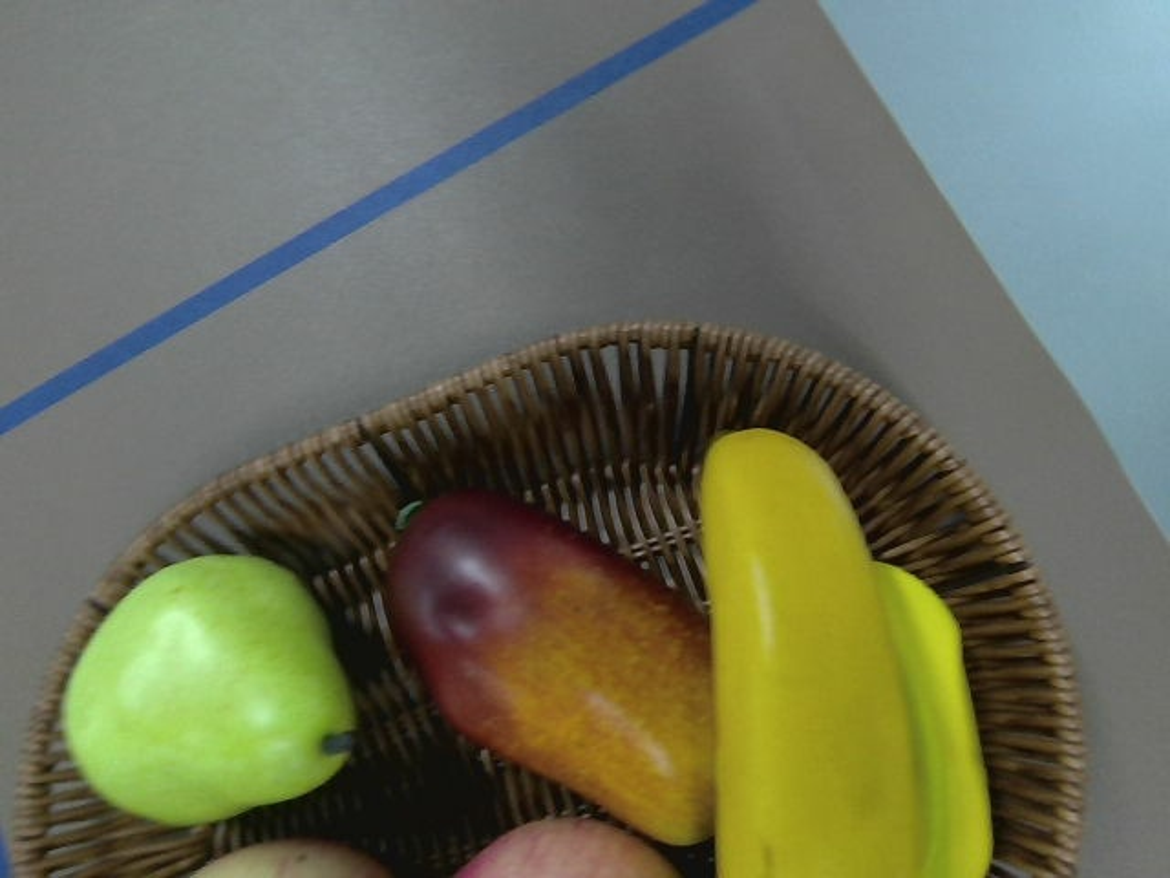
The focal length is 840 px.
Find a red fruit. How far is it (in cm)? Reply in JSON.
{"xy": [554, 650], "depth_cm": 22.0}
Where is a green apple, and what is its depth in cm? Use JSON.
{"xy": [209, 712], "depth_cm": 21.6}
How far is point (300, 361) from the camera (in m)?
0.309
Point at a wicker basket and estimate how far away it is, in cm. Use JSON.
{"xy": [591, 425], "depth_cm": 26.9}
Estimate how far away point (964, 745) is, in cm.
20.7
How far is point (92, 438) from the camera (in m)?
0.317
